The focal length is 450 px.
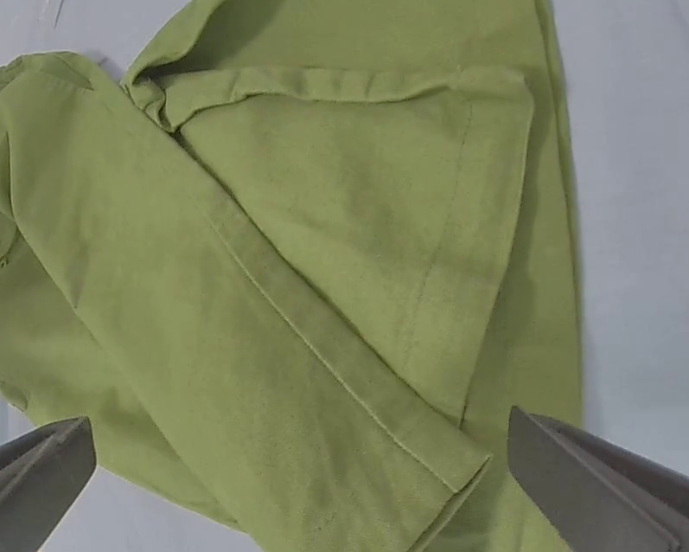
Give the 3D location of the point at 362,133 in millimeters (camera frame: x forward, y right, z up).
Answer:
(157, 7, 51)

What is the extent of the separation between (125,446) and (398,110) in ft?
0.678

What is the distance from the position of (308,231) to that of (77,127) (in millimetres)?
220

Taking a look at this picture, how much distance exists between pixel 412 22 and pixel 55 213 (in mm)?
254

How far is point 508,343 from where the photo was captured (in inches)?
5.03

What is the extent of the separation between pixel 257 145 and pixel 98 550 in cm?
28.3

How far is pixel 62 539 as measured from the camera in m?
0.283

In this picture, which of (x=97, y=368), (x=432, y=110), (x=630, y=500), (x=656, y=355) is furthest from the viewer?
(x=97, y=368)

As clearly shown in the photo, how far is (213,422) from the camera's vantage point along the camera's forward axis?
0.157 m

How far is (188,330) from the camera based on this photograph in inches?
6.88

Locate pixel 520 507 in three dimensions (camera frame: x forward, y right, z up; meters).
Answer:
(0.119, 0.051, -0.066)

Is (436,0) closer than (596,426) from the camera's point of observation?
No

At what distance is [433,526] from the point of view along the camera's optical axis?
0.382 ft

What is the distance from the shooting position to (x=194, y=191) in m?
0.193

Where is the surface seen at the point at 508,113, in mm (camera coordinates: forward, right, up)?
(129, 52, 48)

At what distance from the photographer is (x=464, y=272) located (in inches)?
5.30

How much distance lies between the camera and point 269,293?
0.522ft

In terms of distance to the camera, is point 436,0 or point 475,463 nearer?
point 475,463

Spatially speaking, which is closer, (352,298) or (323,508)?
(323,508)

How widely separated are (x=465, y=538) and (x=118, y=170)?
0.798 feet

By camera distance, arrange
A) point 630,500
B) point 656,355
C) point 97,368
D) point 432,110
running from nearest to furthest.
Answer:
point 630,500
point 656,355
point 432,110
point 97,368

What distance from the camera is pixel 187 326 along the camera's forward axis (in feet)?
0.579
